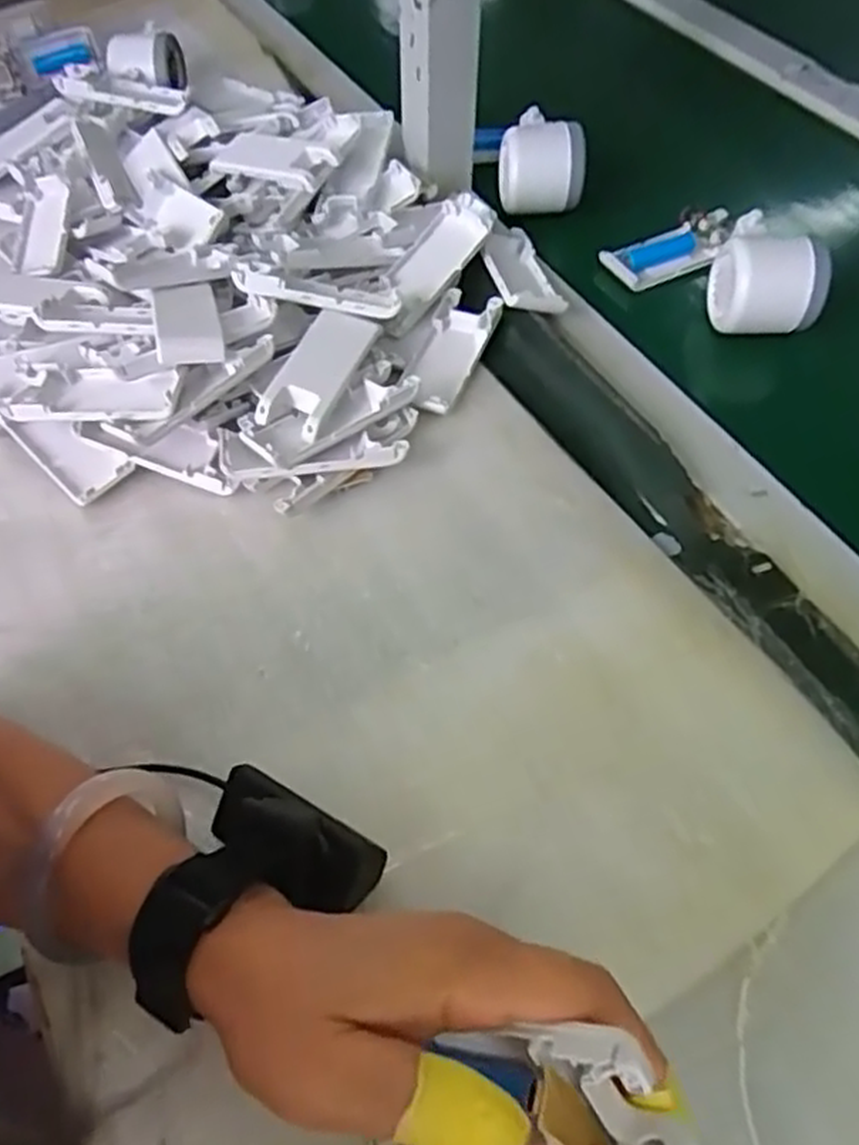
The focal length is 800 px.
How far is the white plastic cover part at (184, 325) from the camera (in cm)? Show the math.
Opposite edges: (188, 285), (188, 366)
Physical size: about 4.8 cm
Apparent size = 366 - 285 = 81 px
Distance = focal length * physical size / apparent size = 800 * 4.8 / 81 = 47.4 cm
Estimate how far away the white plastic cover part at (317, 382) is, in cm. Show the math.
Opposite edges: (345, 312), (264, 426)
Physical size: about 8.3 cm
Apparent size = sqrt((345 - 264)^2 + (426 - 312)^2) = 140 px
Distance = focal length * physical size / apparent size = 800 * 8.3 / 140 = 47.4 cm
